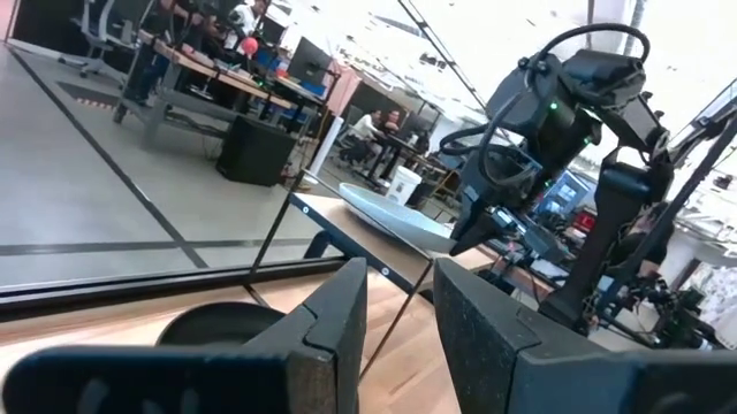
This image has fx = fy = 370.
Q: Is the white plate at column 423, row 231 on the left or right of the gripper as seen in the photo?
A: The lateral correction needed for the white plate is to the right.
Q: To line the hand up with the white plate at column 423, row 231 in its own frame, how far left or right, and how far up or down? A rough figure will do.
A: To line the gripper up with the white plate at column 423, row 231 in its own frame, it should move 5 cm right and 12 cm down.
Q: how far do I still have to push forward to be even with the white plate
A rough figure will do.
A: Only counting the approach direction, the white plate is forward of the fingertip plane by 32 cm.
